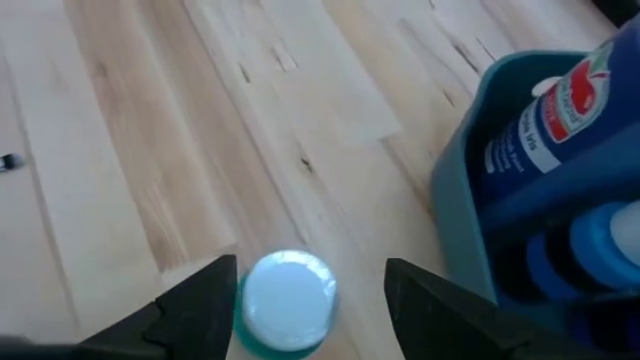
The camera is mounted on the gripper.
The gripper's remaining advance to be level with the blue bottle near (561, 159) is 0.053 metres.
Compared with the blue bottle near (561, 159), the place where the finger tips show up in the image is lower.
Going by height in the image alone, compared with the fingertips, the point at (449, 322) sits lower.
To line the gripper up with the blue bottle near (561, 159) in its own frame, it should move 0.106 metres right and 0.021 metres up.
